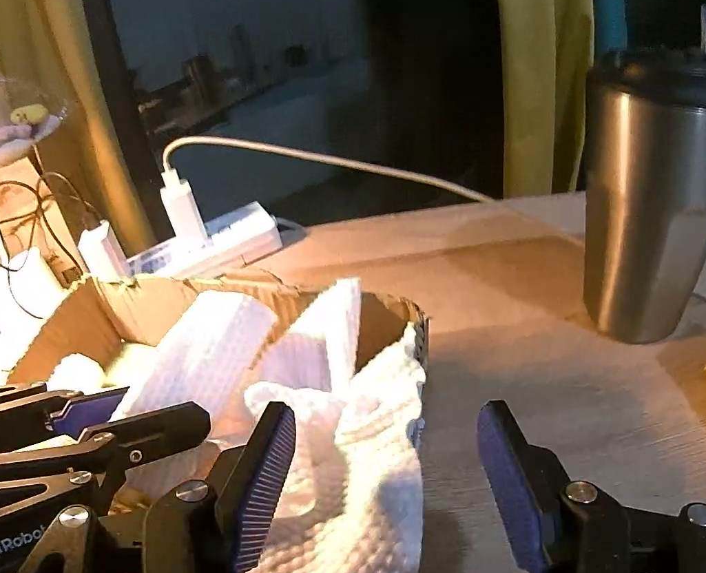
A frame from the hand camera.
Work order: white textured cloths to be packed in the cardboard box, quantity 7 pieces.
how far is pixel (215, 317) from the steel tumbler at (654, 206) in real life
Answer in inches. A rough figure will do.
8
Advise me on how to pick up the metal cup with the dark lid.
Grip it firmly around the body and keep it upright in case there is liquid inside.
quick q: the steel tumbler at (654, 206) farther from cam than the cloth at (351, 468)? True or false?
true
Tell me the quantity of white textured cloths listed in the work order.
The work order lists 7 pieces.
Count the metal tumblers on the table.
There is one metal tumbler on the table.
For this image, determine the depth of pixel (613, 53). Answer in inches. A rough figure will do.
7
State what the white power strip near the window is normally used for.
Supplying power to several devices
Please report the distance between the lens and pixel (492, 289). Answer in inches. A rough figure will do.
11
